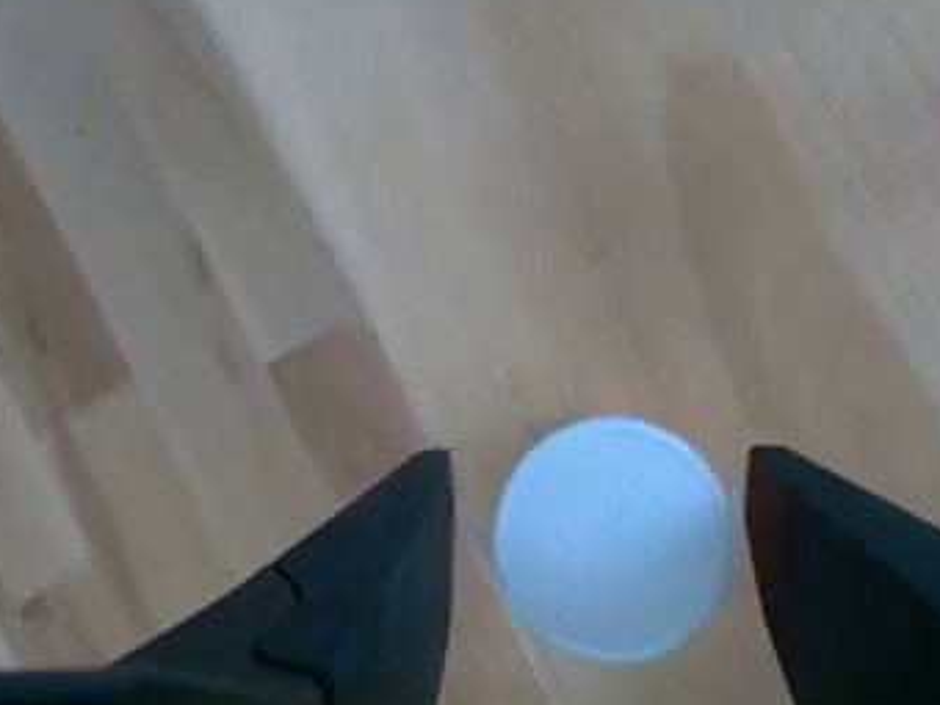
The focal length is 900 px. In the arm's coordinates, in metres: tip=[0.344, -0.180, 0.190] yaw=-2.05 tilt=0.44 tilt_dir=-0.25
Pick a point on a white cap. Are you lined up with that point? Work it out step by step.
White cap: at (612, 534)
Where the gripper would land: (617, 483)
Offset right in the picture ≈ 0.000 m
Offset up in the picture ≈ -0.004 m
Picture right, in the arm's axes = (cos(yaw), sin(yaw)) = (cos(-2.05), sin(-2.05)) = (-0.461, -0.887)
Picture up, in the arm's axes = (-sin(yaw), cos(yaw)) = (0.887, -0.461)
Move = offset right * picture right + offset up * picture up = 0.000 * (-0.461, -0.887) + (-0.004) * (0.887, -0.461) = (-0.004, 0.002) m
Target = tip + move = (0.344, -0.180) + (-0.004, 0.002) = (0.340, -0.178) m
Length of the move = sqrt((-0.004)^2 + 0.002^2) = 0.004 m
Lined up (within 0.02 m)? 0.004 < 0.02, so yes
